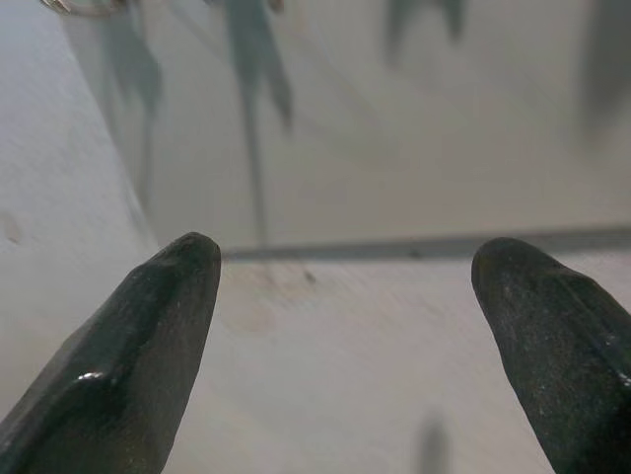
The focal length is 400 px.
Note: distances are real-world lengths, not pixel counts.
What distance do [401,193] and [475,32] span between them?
5.3 cm

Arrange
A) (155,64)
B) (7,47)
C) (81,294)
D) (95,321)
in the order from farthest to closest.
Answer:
(81,294) > (7,47) > (155,64) > (95,321)

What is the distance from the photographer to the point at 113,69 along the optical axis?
0.17m

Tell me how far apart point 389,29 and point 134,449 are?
0.12m

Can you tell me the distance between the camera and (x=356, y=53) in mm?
125

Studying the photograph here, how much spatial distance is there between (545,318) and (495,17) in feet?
0.27

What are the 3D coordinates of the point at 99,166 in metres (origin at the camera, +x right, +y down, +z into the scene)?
(-0.112, -0.036, 0.204)

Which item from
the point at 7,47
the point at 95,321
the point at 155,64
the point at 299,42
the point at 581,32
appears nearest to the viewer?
the point at 95,321

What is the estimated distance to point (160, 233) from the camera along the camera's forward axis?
207 mm

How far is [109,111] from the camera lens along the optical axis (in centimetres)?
18.1

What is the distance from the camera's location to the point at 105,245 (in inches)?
9.28

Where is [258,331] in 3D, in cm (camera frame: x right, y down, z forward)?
(-3.1, 5.1, 21.4)

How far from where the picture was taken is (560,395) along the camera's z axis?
68 mm

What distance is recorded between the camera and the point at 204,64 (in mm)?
149

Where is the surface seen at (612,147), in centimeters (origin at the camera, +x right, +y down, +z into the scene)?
(8.0, -2.4, 10.8)

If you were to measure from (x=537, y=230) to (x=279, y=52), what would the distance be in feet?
0.34

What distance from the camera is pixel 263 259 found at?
0.19m

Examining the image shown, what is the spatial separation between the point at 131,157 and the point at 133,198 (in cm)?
2.4

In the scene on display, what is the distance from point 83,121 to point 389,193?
0.507 feet

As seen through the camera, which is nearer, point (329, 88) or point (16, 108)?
point (329, 88)

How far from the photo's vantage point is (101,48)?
0.17 meters

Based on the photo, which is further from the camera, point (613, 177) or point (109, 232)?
point (109, 232)

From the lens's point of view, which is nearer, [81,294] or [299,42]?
[299,42]
